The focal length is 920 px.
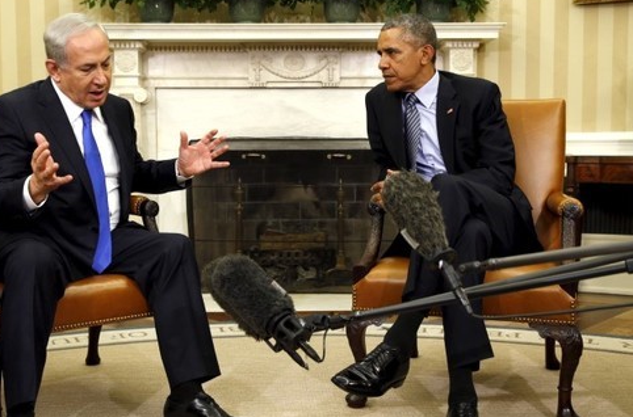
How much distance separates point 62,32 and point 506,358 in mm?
2278

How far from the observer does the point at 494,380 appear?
3644mm

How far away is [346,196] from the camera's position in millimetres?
5651

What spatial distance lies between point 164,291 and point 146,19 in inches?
112

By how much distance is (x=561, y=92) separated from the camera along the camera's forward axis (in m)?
5.73

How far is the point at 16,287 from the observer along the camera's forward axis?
8.89 ft

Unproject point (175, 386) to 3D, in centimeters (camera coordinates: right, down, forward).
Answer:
(-46, 58, 297)

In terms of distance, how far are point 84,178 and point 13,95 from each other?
392 mm

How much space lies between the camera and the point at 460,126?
3.50 m

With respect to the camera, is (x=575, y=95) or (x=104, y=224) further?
(x=575, y=95)

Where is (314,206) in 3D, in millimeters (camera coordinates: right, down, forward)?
(-13, -12, 5666)

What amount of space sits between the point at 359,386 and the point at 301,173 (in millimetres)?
2758

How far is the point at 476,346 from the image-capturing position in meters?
2.88

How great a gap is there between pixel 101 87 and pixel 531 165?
169cm

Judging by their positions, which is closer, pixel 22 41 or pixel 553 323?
pixel 553 323

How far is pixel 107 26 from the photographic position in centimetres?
526

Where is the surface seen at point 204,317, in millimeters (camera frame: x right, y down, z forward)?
(-369, 360, 3007)

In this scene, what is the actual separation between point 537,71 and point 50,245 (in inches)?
145

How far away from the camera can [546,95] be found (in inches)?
226

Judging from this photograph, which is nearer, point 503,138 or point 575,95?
point 503,138

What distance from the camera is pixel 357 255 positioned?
569 centimetres
